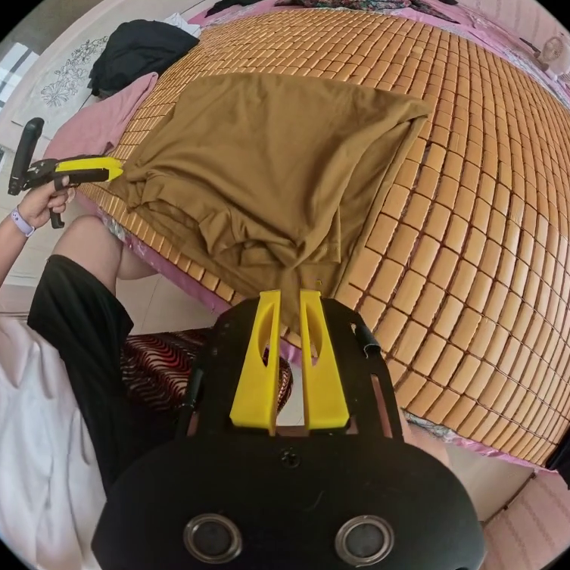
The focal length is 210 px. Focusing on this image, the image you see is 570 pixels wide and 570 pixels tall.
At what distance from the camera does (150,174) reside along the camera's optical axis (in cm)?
27.6

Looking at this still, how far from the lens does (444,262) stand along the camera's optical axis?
16.6 centimetres

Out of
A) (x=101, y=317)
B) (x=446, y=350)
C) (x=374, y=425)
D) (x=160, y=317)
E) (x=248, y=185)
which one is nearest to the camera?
(x=374, y=425)

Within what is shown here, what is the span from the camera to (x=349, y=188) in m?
0.196

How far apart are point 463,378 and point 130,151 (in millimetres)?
658

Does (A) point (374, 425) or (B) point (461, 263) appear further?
(B) point (461, 263)

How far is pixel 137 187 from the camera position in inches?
11.34

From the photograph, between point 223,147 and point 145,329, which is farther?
point 145,329

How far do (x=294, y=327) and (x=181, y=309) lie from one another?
85.3 centimetres

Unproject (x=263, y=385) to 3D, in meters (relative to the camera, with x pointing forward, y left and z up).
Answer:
(0.067, 0.007, -0.034)

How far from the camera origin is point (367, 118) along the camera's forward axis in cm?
19.8

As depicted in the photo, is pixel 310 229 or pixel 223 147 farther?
pixel 223 147

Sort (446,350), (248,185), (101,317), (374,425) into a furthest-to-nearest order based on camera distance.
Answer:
(101,317) > (248,185) > (446,350) > (374,425)

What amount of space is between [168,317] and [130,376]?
2.267 feet

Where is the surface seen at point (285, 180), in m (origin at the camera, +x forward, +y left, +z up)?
(0.216, 0.000, 0.113)

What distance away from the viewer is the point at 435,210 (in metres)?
0.171

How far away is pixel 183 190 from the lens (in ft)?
0.832

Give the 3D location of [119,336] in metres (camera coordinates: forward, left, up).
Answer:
(0.320, 0.308, -0.093)

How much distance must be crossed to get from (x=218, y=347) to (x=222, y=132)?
302 mm

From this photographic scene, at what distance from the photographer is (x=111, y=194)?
1.072 ft

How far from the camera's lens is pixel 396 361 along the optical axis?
17.1cm

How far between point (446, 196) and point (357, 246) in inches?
4.45

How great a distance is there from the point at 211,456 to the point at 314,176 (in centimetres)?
23.3
